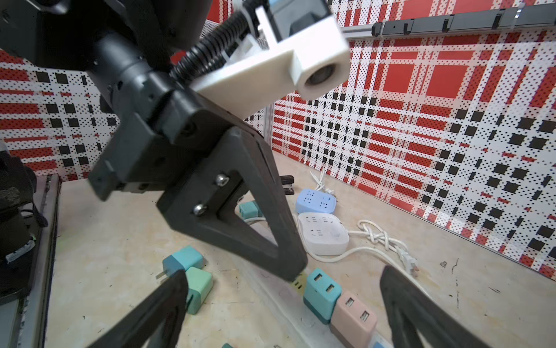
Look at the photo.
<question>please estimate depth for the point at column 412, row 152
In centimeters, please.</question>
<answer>approx. 59.1 cm</answer>
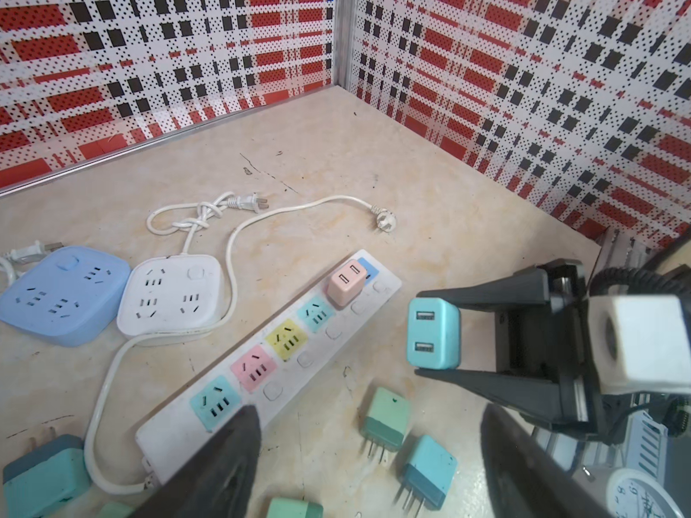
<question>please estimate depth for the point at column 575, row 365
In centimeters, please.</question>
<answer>approx. 16.1 cm</answer>
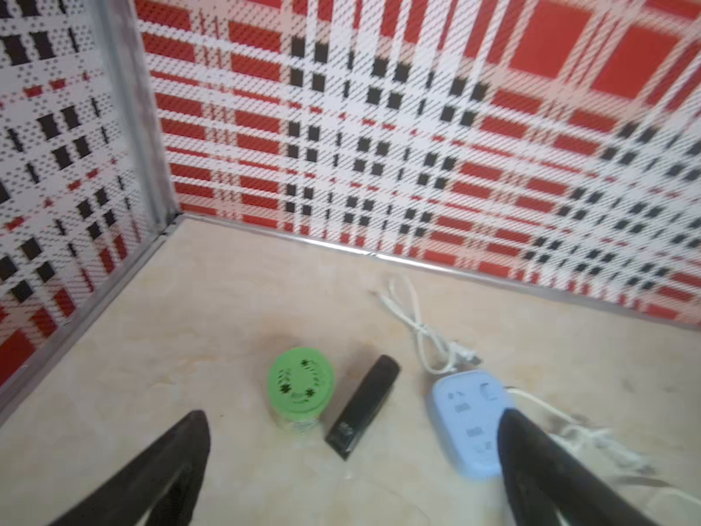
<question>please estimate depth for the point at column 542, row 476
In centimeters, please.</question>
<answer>approx. 7.3 cm</answer>
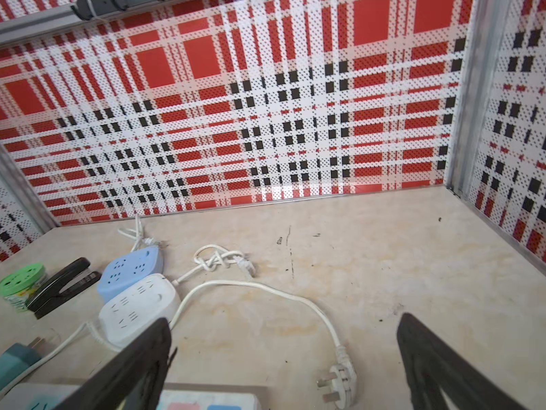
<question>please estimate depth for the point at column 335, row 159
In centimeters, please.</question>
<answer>approx. 59.3 cm</answer>
